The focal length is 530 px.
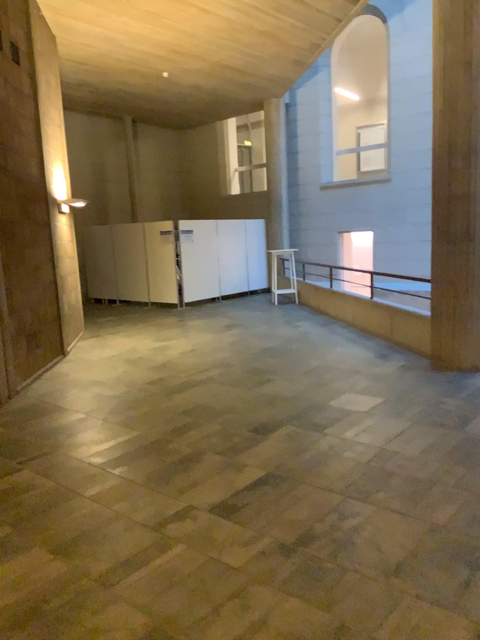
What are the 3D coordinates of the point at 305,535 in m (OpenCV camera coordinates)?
(0.33, 1.12, 2.65)

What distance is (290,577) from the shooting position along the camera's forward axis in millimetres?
2334

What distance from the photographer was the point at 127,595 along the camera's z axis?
2268mm

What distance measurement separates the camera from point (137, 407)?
4742mm

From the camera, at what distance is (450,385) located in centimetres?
493

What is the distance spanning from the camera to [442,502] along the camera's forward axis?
9.49ft

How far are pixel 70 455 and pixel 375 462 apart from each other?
2.13 metres

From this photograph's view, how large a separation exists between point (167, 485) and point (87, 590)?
987 millimetres

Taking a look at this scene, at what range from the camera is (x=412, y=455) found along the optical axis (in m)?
3.51

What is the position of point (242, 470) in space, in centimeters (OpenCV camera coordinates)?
(2, 102, 344)

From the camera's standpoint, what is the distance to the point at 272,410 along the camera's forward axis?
14.9ft

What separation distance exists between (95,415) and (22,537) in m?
1.86

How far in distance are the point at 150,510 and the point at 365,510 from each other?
3.91 ft

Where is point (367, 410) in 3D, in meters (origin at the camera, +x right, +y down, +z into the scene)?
(1.08, 0.82, 4.43)

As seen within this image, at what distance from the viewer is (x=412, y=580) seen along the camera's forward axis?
7.50 feet

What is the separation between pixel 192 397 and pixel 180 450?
45.6 inches

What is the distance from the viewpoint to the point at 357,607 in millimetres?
2141
